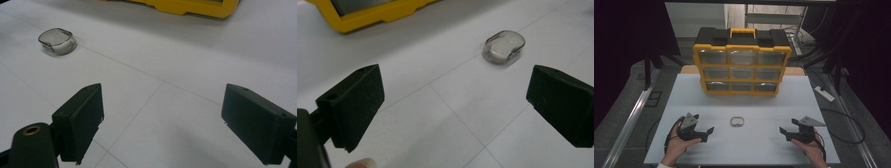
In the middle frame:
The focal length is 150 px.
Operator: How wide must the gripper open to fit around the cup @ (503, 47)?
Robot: 0.042 m.
